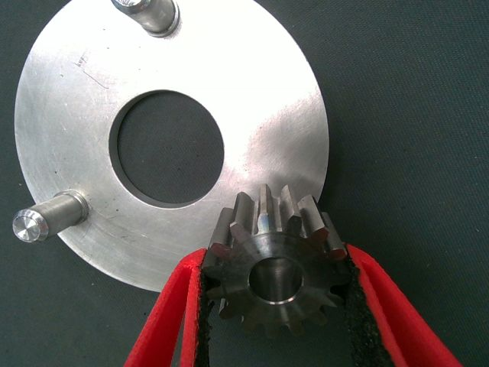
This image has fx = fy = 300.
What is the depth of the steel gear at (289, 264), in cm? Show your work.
Actual size ≈ 3.9 cm
Edge pixels: (211, 240), (347, 282)
Apparent size = √((347 - 211)² + (282 - 240)²) = 142 px
Distance = focal length · actual size / apparent size = 300 · 3.9 / 142 = 8.2 cm
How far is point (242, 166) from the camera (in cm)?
12.1
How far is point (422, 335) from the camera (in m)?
0.062
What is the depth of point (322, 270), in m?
0.079
